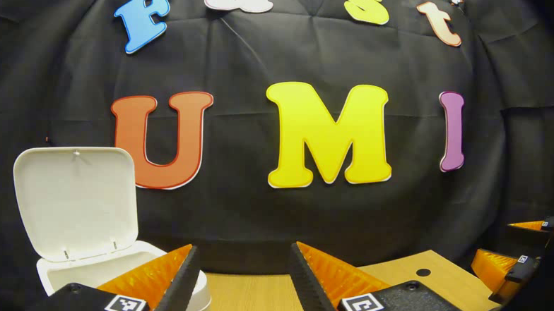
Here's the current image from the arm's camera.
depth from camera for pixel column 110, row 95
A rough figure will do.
0.53 m

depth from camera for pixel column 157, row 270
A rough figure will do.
0.09 m

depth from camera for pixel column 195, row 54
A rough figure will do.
0.56 m

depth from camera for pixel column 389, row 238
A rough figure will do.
0.59 m

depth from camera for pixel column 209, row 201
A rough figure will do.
0.55 m

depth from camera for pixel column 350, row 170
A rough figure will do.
0.58 m

